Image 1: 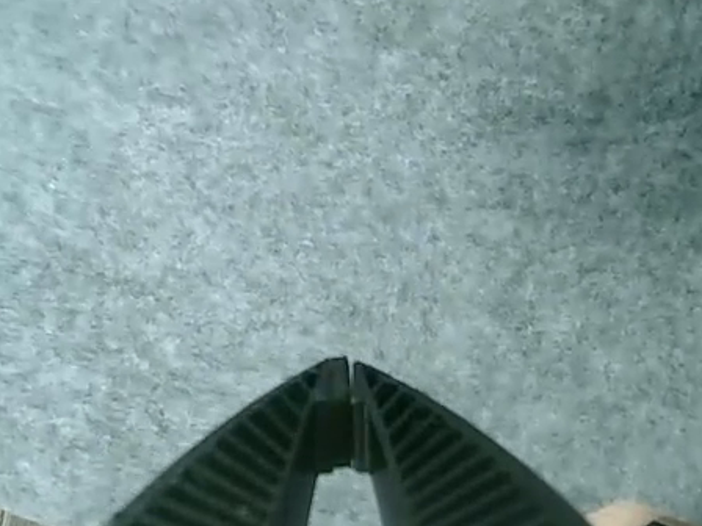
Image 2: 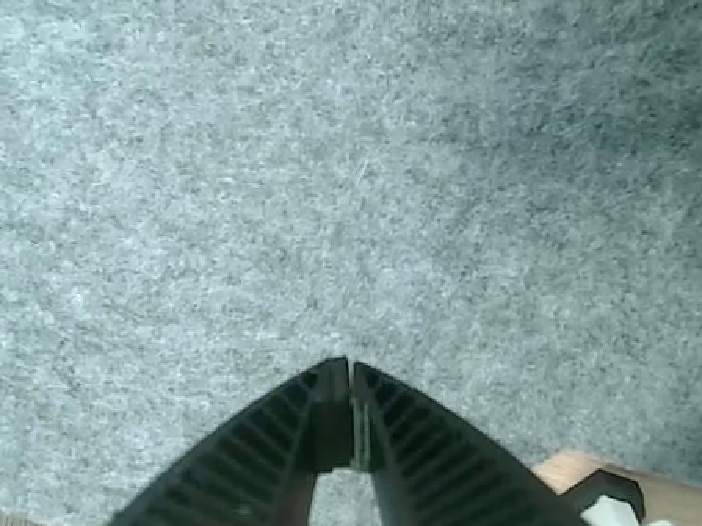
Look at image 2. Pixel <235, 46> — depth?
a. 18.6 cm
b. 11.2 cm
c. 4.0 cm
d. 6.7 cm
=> a. 18.6 cm
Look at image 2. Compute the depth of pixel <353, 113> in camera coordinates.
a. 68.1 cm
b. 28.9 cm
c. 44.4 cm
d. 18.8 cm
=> d. 18.8 cm
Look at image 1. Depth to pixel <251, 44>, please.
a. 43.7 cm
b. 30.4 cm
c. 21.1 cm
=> c. 21.1 cm
